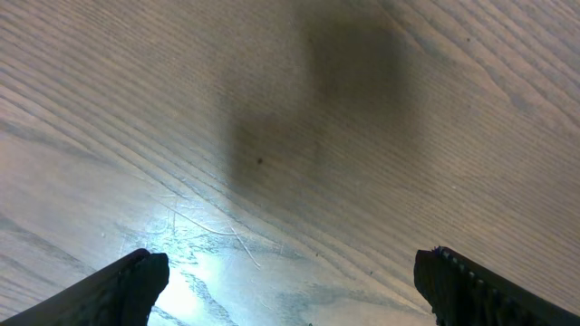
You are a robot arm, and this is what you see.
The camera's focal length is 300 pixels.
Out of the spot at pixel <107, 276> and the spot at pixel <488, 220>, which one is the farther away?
spot at pixel <488, 220>
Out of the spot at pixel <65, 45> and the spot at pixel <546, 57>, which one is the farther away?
spot at pixel <546, 57>
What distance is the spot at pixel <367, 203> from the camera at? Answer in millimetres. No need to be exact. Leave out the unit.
217
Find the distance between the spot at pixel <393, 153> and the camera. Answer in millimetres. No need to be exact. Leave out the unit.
220
